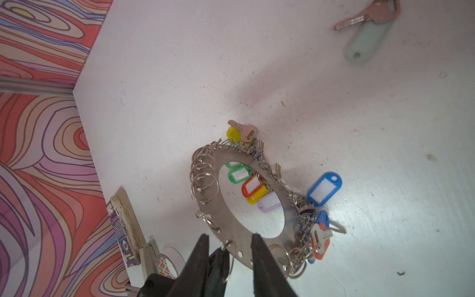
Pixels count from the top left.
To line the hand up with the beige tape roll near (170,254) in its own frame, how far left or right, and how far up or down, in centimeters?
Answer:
Left by 14.4 cm; down by 30.6 cm
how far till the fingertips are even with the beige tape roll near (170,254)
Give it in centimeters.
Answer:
18.9 cm
